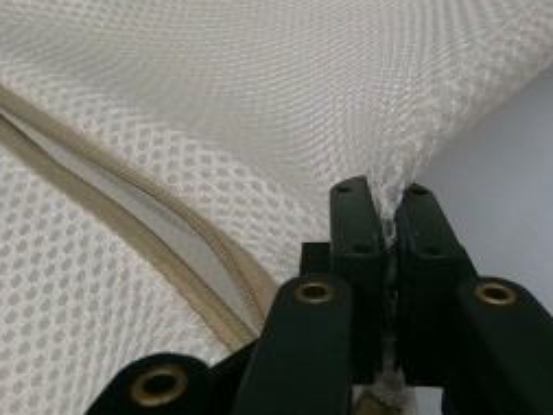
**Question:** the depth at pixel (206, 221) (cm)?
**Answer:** About 10.5 centimetres.

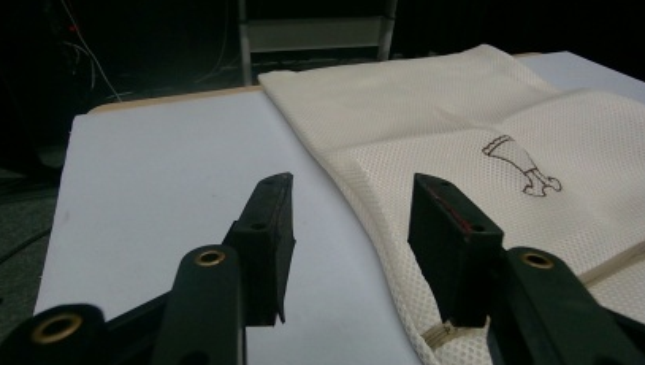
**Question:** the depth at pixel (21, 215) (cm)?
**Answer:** About 101.4 centimetres.

